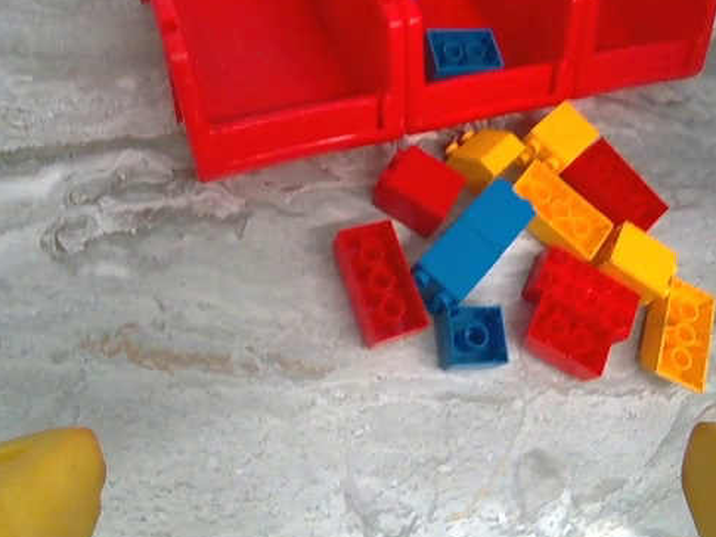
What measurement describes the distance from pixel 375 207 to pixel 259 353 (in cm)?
11.0

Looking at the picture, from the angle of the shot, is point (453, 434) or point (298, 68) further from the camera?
point (298, 68)

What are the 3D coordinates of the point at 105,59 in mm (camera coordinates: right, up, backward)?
(-150, 124, -343)

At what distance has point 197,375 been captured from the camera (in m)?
0.297

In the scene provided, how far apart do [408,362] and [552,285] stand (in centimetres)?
9.4

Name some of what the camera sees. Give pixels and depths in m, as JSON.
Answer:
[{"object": "small square blue brick", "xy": [471, 337], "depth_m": 0.318}]

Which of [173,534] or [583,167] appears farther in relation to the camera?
[583,167]

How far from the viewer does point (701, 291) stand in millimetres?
349

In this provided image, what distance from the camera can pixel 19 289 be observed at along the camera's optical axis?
0.293m

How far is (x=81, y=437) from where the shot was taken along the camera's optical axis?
9.2 cm

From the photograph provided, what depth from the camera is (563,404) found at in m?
0.331

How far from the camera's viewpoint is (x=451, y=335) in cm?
30.7

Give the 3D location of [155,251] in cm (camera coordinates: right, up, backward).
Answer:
(-10.8, 0.9, -31.3)

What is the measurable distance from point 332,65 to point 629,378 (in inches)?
10.58

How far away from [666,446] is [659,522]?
4.3 cm

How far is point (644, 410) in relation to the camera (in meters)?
0.340

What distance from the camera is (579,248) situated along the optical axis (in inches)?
13.40

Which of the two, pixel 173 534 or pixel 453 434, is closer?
pixel 173 534
